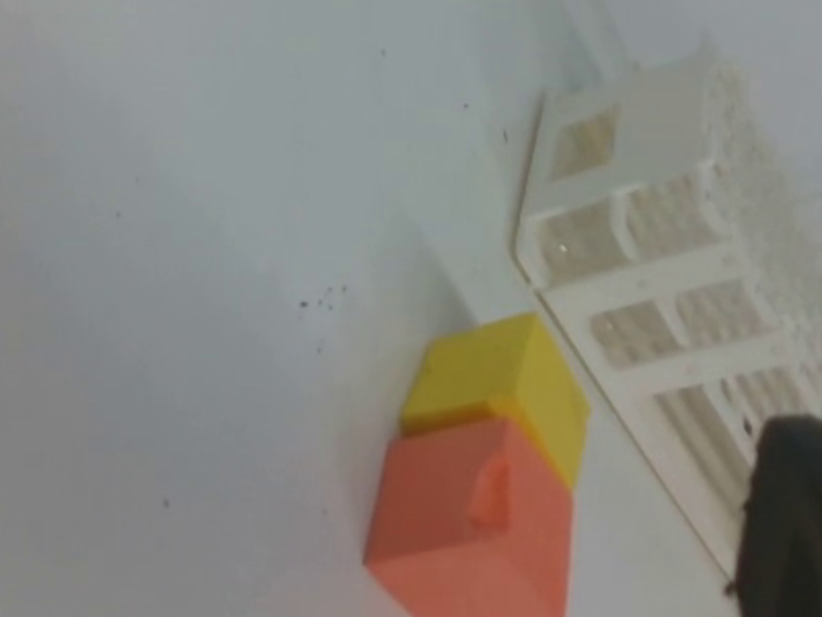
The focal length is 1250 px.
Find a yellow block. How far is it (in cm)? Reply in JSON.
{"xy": [496, 395], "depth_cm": 30.7}
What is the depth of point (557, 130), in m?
0.471
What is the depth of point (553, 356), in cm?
33.5
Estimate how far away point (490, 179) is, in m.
0.422
